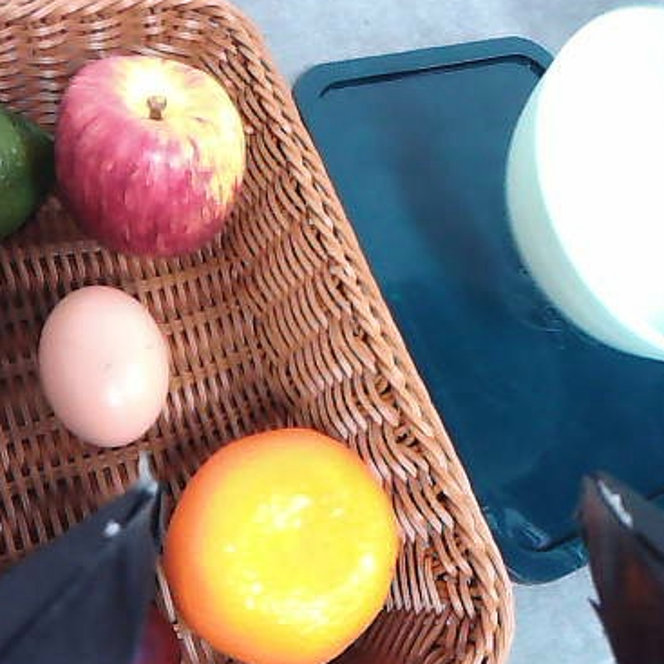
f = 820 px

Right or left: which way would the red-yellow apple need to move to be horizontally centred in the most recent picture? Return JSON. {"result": "right"}
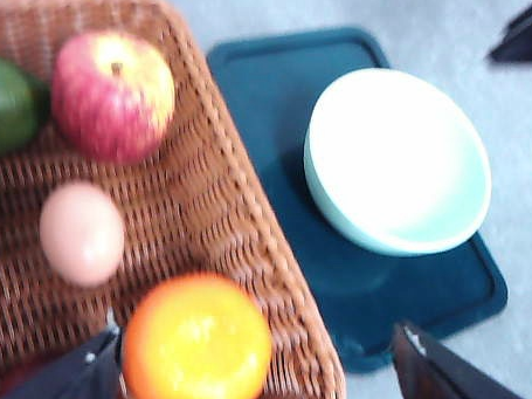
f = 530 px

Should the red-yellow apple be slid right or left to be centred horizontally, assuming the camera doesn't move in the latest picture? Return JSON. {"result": "right"}
